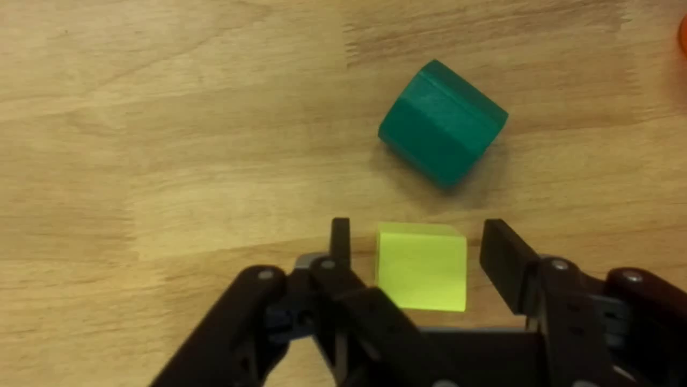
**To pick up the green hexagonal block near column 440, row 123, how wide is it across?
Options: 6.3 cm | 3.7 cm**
3.7 cm

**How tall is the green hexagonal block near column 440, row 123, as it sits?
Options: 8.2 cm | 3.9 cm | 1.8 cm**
3.9 cm

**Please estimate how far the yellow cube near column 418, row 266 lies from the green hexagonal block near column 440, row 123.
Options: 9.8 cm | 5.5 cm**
5.5 cm

